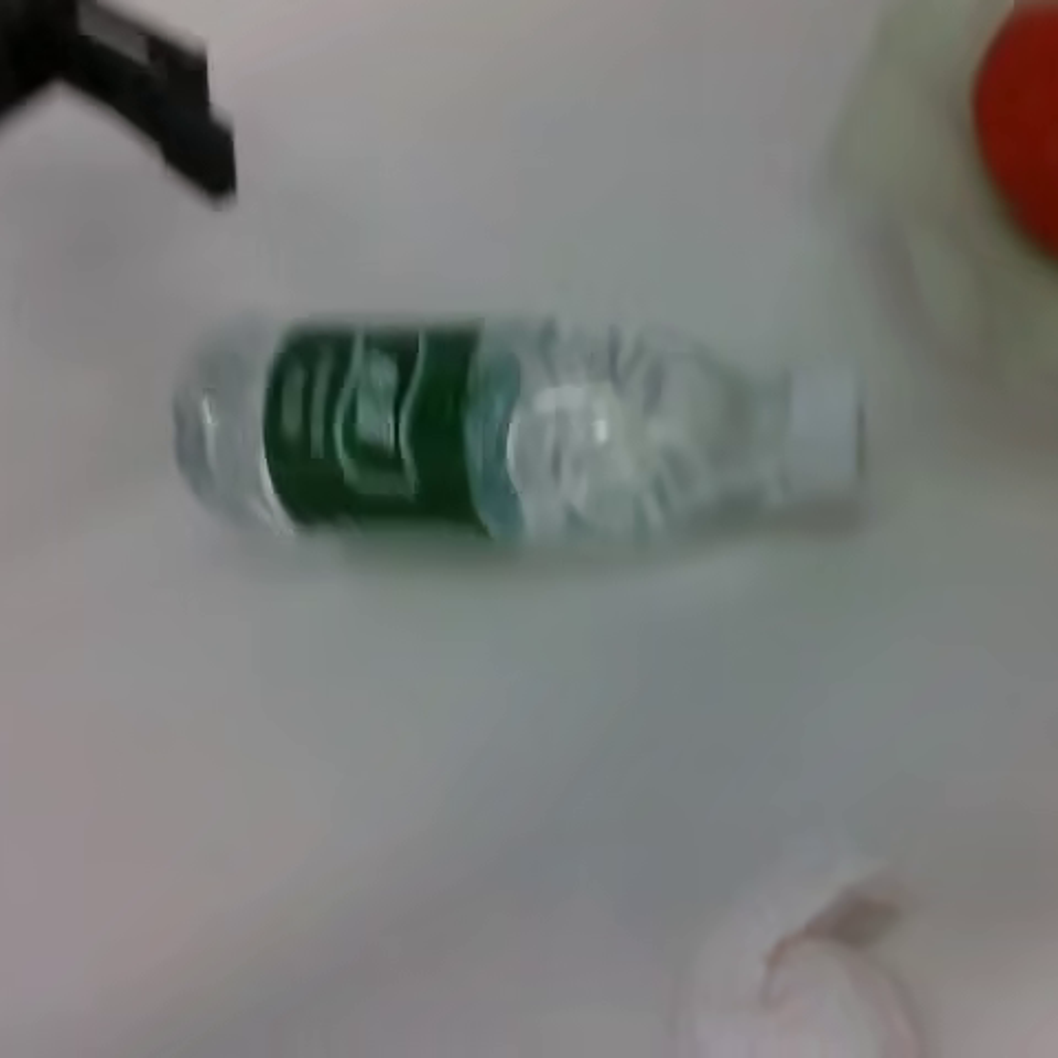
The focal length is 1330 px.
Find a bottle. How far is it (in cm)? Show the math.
Position in the image: (516, 430)
Edges: (177, 432), (860, 432)
Size in the image = 860 − 177 = 683 px
Real size ≈ 18.0 cm
Distance from the camera = focal length × real size / size in the image = 1330 × 18.0 / 683 = 35.1 cm
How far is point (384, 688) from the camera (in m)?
0.36
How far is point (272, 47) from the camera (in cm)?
53.8
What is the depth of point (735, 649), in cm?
34.6
